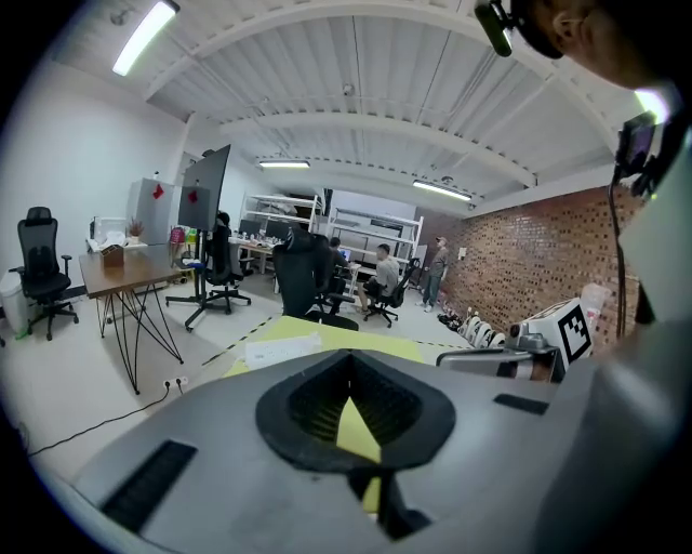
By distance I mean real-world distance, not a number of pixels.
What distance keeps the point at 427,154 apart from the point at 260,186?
4.142 m

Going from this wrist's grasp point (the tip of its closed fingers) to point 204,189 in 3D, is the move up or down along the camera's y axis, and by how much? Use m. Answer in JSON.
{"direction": "up", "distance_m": 0.766}

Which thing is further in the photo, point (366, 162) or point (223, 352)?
point (366, 162)

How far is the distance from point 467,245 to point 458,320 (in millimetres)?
1834

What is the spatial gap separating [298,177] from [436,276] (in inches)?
162.30

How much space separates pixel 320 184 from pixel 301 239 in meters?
3.403

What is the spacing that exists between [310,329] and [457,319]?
3307mm

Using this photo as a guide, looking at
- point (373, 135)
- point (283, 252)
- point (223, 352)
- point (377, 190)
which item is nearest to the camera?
point (283, 252)

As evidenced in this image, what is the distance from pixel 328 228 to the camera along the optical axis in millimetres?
3500

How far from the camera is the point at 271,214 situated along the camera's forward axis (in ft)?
11.358

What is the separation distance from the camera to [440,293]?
4.048m

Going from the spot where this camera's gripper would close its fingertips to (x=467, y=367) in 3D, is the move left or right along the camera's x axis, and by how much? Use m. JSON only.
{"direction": "right", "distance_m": 0.114}

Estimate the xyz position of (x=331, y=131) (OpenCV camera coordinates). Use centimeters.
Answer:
(-27.4, -232.1, 221.0)

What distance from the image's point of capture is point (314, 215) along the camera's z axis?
350.1 cm

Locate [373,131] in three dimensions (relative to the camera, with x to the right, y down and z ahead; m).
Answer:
(0.392, -2.145, 2.033)

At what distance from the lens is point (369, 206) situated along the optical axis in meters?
5.323

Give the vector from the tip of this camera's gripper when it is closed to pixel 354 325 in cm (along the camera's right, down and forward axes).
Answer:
(4.3, 39.5, 120.8)

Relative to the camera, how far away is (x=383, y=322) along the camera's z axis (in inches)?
97.35

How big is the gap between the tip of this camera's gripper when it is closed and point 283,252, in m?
0.989

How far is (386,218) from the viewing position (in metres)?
3.409

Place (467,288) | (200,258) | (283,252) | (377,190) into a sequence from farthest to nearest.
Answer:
1. (377,190)
2. (467,288)
3. (200,258)
4. (283,252)

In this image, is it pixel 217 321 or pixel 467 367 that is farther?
pixel 217 321

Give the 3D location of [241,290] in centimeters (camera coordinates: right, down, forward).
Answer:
(-178.5, 32.3, 245.2)

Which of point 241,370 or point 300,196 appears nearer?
point 241,370

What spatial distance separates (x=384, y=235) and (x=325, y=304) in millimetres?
1967

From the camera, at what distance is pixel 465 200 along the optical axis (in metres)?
3.293

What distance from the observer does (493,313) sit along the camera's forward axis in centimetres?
217.4
